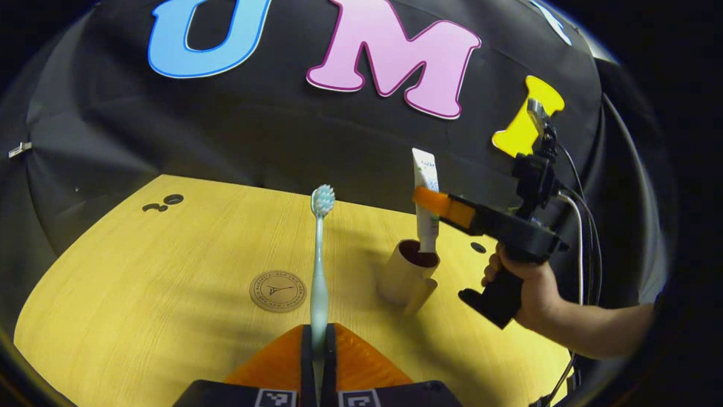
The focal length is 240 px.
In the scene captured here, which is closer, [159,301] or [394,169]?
[159,301]

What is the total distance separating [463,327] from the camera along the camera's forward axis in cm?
33.2

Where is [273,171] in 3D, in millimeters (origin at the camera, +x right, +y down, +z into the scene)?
(-223, -96, 580)

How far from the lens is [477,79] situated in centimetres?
46.5

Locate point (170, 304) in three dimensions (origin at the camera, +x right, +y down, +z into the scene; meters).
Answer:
(-0.268, 0.161, 0.228)

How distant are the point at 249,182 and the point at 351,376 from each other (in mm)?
615

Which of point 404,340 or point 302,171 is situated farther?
point 302,171

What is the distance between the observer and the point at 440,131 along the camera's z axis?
55.3cm

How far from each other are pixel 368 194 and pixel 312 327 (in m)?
0.542

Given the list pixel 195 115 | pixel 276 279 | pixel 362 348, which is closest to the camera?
pixel 362 348

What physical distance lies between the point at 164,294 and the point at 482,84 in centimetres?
81.7

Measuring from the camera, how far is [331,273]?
0.401 metres

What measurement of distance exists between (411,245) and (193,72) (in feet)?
1.986

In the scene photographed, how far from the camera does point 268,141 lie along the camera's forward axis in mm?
521

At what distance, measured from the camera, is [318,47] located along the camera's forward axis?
1.292ft

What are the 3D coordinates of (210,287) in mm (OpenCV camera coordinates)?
(-227, 144, 288)

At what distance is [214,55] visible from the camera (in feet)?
1.118

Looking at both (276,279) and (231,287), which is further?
(276,279)

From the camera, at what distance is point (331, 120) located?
0.511 metres

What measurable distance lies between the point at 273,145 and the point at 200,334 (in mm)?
480

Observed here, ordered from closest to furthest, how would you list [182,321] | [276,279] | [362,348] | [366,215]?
[362,348] < [182,321] < [276,279] < [366,215]

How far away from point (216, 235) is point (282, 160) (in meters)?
0.266

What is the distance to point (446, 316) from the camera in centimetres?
35.1
